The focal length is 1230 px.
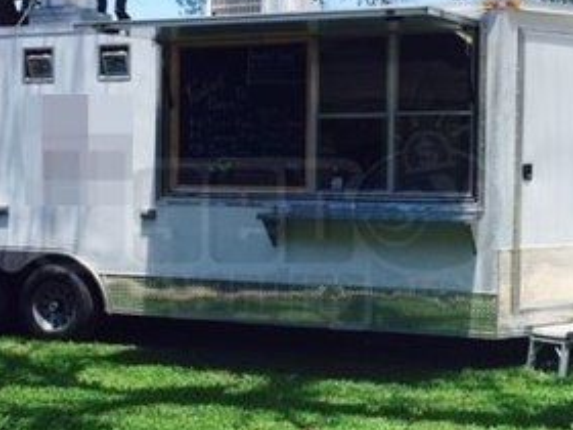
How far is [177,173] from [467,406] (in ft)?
10.9

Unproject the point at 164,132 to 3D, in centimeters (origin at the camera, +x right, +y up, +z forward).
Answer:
(-100, 68, 1005)

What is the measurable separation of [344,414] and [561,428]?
1360 mm

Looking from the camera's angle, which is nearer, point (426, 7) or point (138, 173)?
point (426, 7)

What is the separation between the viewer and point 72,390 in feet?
28.0

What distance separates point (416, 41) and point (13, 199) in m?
3.96

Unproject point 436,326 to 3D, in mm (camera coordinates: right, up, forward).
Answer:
(1098, -814, 8961)

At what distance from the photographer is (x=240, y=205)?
380 inches

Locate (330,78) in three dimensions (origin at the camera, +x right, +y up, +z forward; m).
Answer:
(0.34, 1.05, 9.44)

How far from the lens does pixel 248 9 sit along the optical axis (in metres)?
9.62

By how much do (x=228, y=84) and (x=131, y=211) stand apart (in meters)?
1.35

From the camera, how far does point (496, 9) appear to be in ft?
28.9

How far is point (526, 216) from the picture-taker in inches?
354

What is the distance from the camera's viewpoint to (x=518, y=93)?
8.88 metres

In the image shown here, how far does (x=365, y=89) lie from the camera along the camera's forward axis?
9304 millimetres

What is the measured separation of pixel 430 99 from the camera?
9.06 m

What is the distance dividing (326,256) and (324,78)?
4.50ft

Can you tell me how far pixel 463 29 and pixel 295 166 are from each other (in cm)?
171

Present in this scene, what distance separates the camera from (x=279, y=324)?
31.6 feet

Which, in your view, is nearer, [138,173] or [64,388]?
[64,388]
